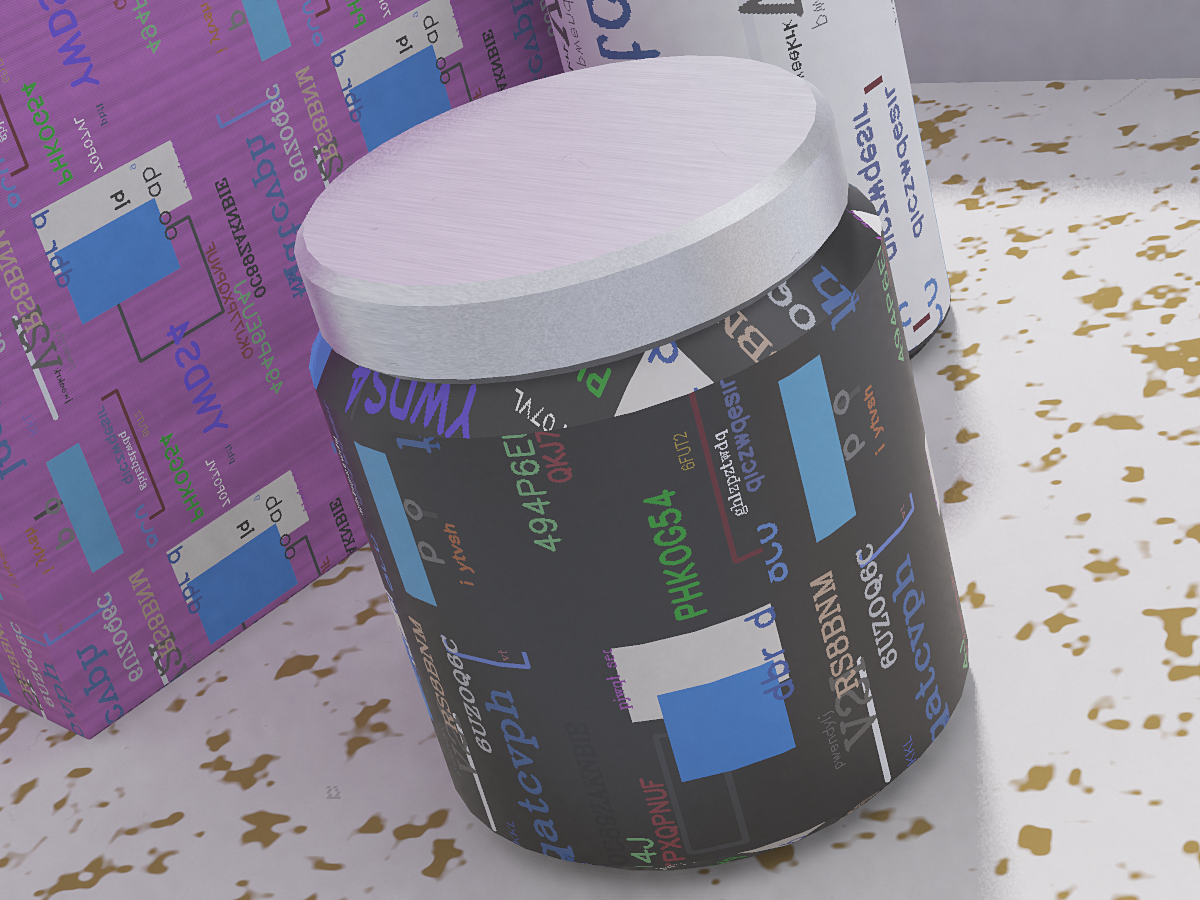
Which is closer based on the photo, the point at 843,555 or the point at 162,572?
the point at 843,555

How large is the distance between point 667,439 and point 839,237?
41 millimetres

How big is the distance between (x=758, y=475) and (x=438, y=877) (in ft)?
0.300

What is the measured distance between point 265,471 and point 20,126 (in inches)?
3.27

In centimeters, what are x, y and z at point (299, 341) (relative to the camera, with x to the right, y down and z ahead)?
(-5.7, -2.1, 42.5)

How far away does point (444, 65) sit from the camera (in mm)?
438

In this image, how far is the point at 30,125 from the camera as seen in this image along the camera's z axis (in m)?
0.378

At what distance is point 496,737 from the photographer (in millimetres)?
328

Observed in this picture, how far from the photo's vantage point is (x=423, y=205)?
31.9cm

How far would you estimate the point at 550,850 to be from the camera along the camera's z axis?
335 mm

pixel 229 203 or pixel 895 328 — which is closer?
pixel 895 328

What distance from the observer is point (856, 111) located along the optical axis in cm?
42.5

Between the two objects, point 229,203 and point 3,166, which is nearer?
point 3,166

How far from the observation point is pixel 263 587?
43.0 cm

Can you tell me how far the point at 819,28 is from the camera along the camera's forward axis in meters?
0.415

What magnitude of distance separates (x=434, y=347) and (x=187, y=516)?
0.436 ft

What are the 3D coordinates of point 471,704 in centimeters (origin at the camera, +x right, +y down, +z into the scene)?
(-1.9, 3.7, 32.8)
